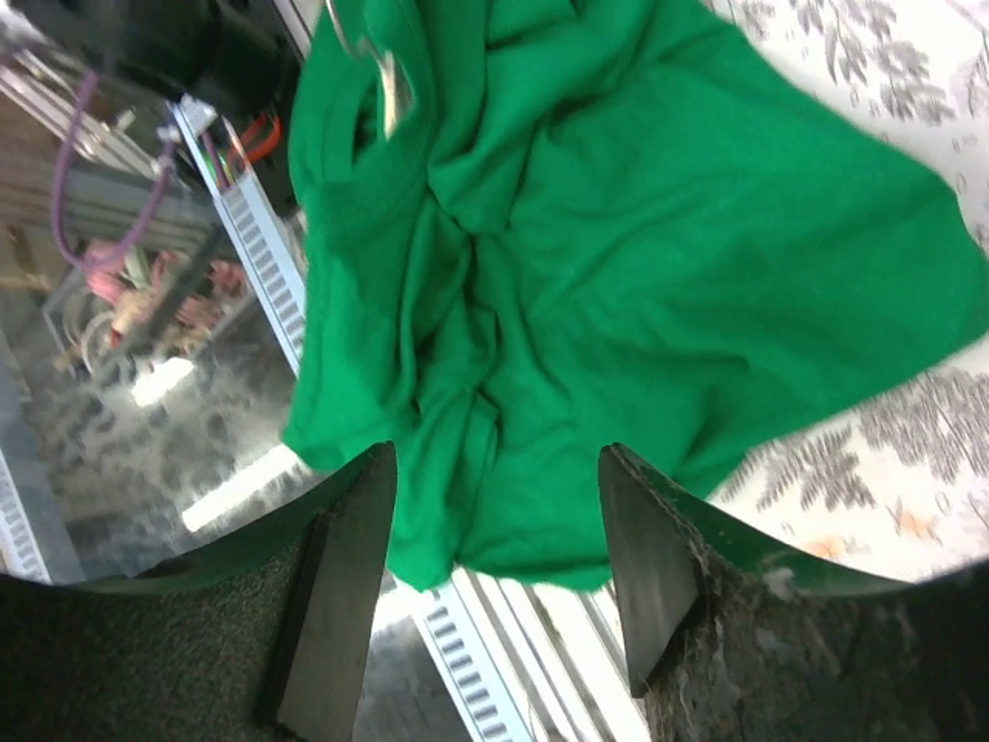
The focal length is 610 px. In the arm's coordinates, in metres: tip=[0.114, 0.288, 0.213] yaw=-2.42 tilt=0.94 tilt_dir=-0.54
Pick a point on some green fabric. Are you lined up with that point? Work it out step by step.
Green fabric: pixel (612, 238)
Spot straight below the gripper: (636, 412)
Error right in the picture ≈ -0.012 m
Error up in the picture ≈ 0.093 m
Picture right, in the arm's axes = (cos(yaw), sin(yaw)) = (cos(-2.42), sin(-2.42)) = (-0.751, -0.661)
Picture up, in the arm's axes = (-sin(yaw), cos(yaw)) = (0.661, -0.751)
Move = error right × picture right + error up × picture up = -0.012 × (-0.751, -0.661) + 0.093 × (0.661, -0.751) = (0.070, -0.062) m
New position = tip + move = (0.114, 0.288) + (0.070, -0.062) = (0.184, 0.226) m
Distance to move = √(0.070² + (-0.062)²) = 0.094 m
Lined up (within 0.02 m)? 0.094 ≥ 0.02, so no
